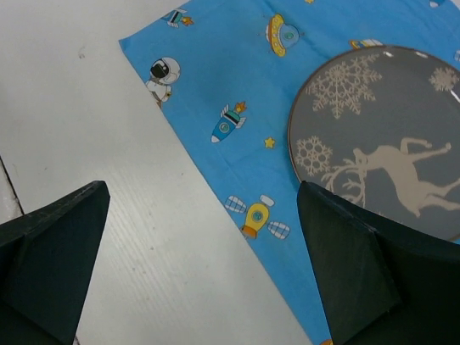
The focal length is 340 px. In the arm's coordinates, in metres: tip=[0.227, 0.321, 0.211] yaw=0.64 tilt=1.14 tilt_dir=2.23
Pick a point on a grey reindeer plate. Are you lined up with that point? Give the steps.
Grey reindeer plate: pixel (390, 142)
Spot straight below the gripper: (214, 217)
Gap right in the image ≈ 0.186 m
Gap up in the image ≈ 0.074 m
Image right, in the arm's axes = (cos(yaw), sin(yaw)) = (cos(0.64), sin(0.64)) = (0.802, 0.597)
Image up, in the arm's axes = (-sin(yaw), cos(yaw)) = (-0.597, 0.802)
Move = gap right * image right + gap up * image up = 0.186 * (0.802, 0.597) + 0.074 * (-0.597, 0.802) = (0.105, 0.170) m
Target = tip + move = (0.227, 0.321) + (0.105, 0.170) = (0.332, 0.491) m
Distance to move = sqrt(0.105^2 + 0.170^2) = 0.200 m
Lined up (within 0.02 m)? 0.200 >= 0.02, so no
